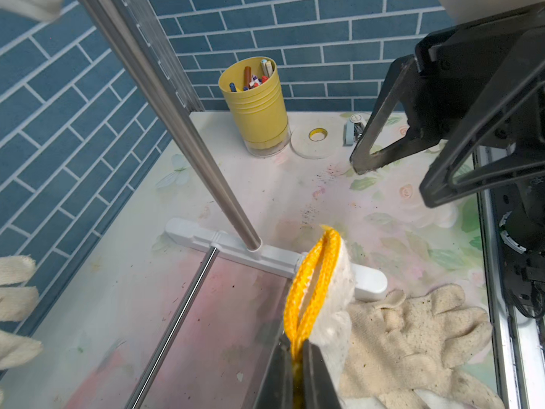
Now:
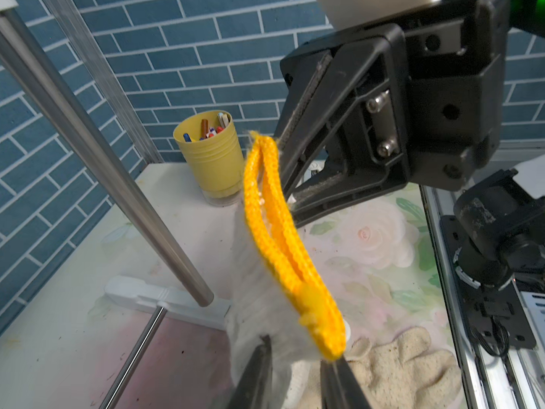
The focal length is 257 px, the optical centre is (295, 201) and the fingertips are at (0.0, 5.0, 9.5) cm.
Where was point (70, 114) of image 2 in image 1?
[151, 74]
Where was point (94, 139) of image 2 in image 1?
[167, 97]
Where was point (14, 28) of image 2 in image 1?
out of view
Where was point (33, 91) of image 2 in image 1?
[121, 51]
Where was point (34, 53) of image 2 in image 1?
[120, 13]
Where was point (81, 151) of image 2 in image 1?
[157, 109]
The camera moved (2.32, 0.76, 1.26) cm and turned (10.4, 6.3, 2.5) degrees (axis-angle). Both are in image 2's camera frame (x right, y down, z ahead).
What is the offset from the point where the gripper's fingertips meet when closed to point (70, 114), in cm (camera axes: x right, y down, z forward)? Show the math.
In image 1: (151, 74)
Lens distortion: small
With the camera's turn undone = (151, 74) rotated by (-10.4, -6.3, -2.5) degrees = (119, 128)
Parallax in x = 119 − 70 = 49 px
Pixels from centre = 119 − 295 = -176 px
Depth = (focal length × move right − pixels from centre × move ahead) / parallax = (257 × 2.32 − (-176) × 1.26) / 49 = (596.24 − (-221.76)) / 49 = 818 / 49 = 16.7 cm
Right of the camera ≈ -14.6 cm
Down from the camera ≈ -5.3 cm
Offset = (right, down, depth) − fingertips = (-14.6, -5.3, 16.7) − (0.0, 5.0, 9.5) = (-14.6, -10.3, 7.2) cm
Between the fingers? no
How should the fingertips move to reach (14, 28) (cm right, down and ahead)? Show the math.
In image 1: out of view, so can't triangulate
Depth by eye ≈ 14.5 cm
Right of the camera ≈ -15.8 cm
Down from the camera ≈ -9.2 cm
Offset = (right, down, depth) − fingertips = (-15.8, -9.2, 14.5) − (0.0, 5.0, 9.5) = (-15.8, -14.2, 5.0) cm
Between the fingers? no
